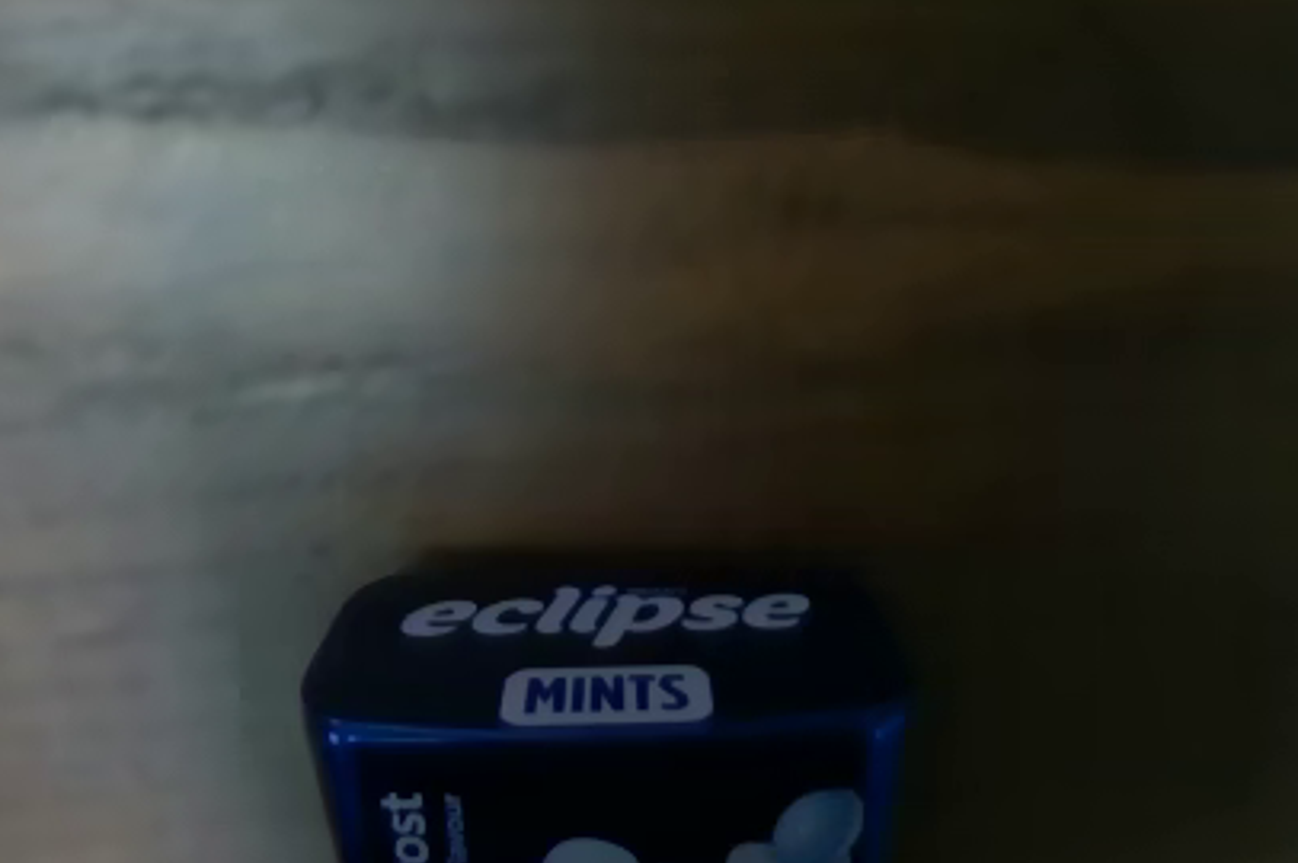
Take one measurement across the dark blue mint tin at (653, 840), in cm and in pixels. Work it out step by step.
Real size: about 3.4 cm
Edge pixels: (340, 840), (883, 840)
Size in pixels = 883 - 340 = 543 px
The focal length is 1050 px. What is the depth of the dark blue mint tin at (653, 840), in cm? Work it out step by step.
Depth = focal length * real size / size in pixels = 1050 * 3.4 / 543 = 6.6 cm
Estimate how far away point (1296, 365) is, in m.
0.083
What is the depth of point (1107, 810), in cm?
10.0
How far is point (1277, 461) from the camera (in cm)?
8.7
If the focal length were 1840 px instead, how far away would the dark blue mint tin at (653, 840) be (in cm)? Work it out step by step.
Depth = focal length * real size / size in pixels = 1840 * 3.4 / 543 = 11.5 cm
